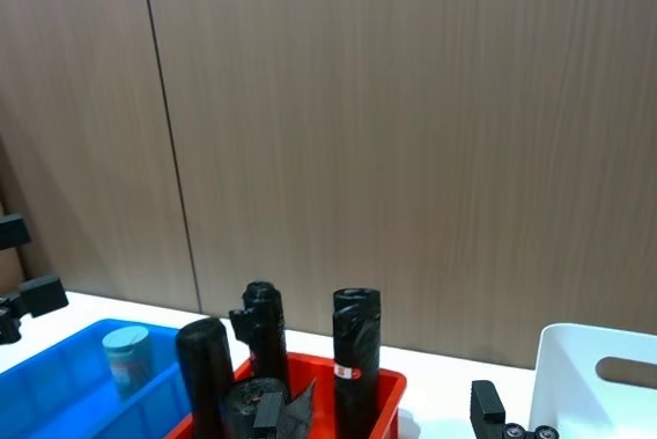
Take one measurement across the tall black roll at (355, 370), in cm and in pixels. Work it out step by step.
Actual size ~ 4.1 cm
Edge pixels: (334, 370), (377, 370)
Size in pixels = 377 - 334 = 43 px
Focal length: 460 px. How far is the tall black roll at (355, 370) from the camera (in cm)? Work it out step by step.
Distance from the camera = focal length * actual size / size in pixels = 460 * 4.1 / 43 = 43.9 cm
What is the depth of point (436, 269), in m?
0.588
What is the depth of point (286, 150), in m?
0.602
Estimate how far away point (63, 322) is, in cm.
73.9
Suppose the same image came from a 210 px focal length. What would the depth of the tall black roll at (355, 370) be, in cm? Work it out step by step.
Distance from the camera = focal length * actual size / size in pixels = 210 * 4.1 / 43 = 20.0 cm
